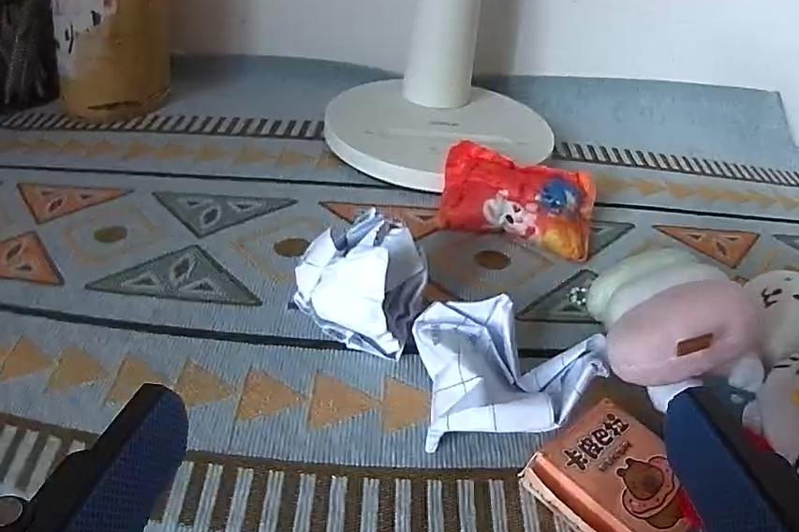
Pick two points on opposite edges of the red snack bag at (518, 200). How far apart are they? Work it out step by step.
Real span ≈ 8.3 cm
Opposite edges: (444, 181), (592, 219)
Span in the image = √((592 − 444)² + (219 − 181)²) = 153 px
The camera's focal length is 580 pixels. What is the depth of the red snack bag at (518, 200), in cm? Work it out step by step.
Depth = focal length × real span / span in the image = 580 × 8.3 / 153 = 31.5 cm
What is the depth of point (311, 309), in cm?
22.0
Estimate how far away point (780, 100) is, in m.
0.48
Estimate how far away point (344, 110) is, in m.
0.39
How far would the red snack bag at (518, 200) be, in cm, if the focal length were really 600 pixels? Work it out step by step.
Depth = focal length × real span / span in the image = 600 × 8.3 / 153 = 32.5 cm
